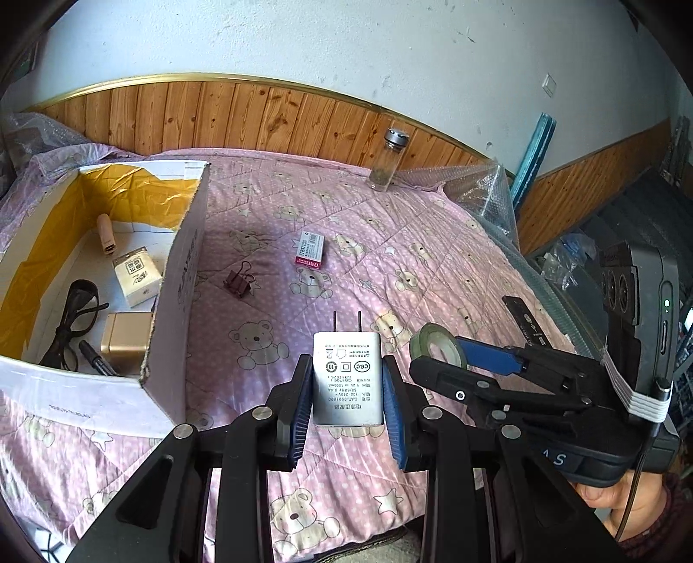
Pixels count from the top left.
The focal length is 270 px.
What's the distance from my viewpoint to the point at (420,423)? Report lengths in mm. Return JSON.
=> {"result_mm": 75}
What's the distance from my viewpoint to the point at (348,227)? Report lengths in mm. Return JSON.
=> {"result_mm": 510}
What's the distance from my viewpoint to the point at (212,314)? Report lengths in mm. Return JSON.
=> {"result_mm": 279}
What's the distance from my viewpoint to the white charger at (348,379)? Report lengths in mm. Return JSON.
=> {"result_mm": 109}
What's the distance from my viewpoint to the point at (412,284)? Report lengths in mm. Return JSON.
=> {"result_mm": 448}
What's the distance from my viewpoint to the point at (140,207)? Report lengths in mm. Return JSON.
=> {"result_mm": 294}
